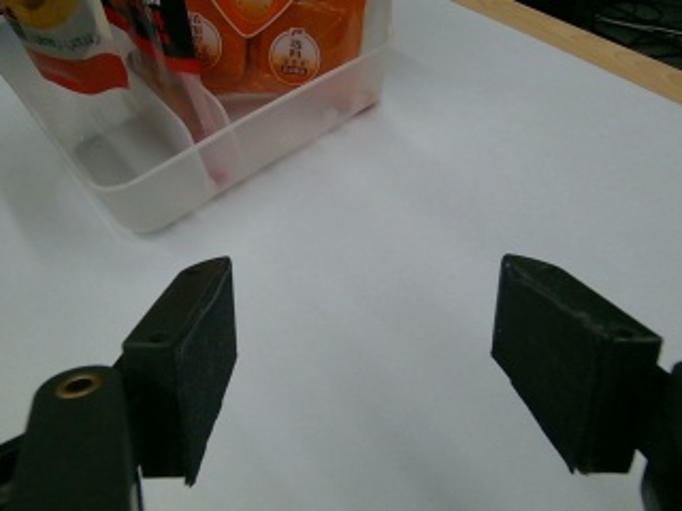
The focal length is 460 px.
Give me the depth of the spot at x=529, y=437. About 21.0 cm
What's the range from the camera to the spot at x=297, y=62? About 31.9 cm
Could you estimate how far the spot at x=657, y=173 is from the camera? About 30.3 cm
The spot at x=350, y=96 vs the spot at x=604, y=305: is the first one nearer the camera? No
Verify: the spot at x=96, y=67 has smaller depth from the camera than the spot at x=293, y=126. Yes
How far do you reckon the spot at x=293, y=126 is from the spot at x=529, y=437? About 22.3 cm
